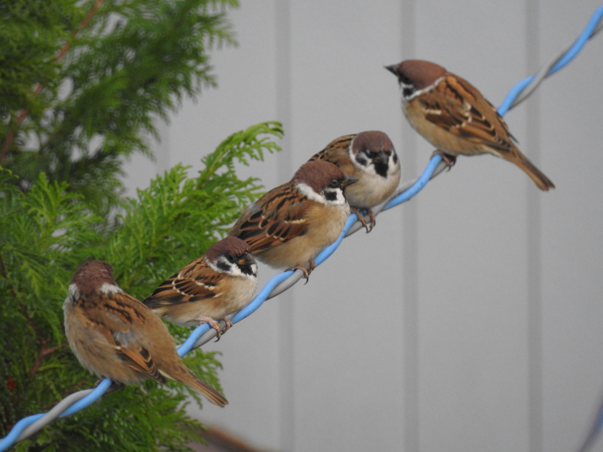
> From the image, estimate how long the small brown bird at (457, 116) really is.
13.4 cm
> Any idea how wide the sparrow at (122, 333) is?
5.1 cm
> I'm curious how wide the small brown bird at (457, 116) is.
4.6 cm
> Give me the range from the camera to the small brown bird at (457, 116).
69.3 cm
